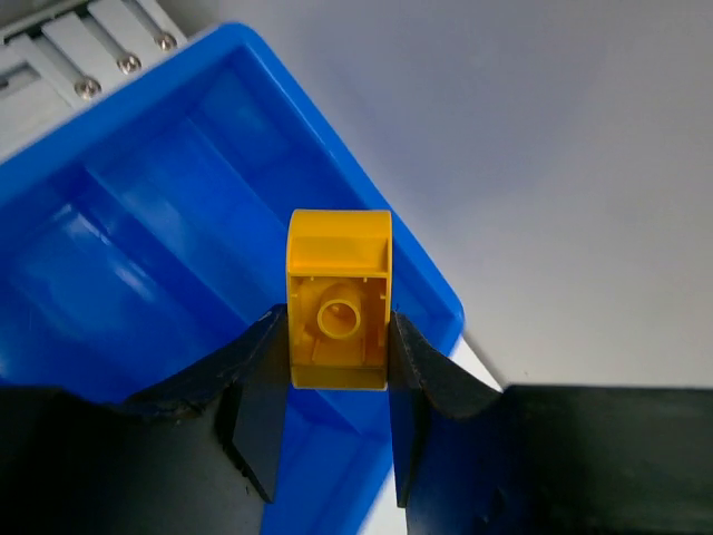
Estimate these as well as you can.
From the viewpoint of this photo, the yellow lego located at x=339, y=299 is 132 mm away.
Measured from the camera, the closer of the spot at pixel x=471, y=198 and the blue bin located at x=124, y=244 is the blue bin located at x=124, y=244.
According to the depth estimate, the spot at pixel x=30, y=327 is 194 mm from the camera.
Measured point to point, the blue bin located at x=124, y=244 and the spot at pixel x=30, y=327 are 53 mm apart.
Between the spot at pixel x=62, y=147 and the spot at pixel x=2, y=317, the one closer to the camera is the spot at pixel x=62, y=147.
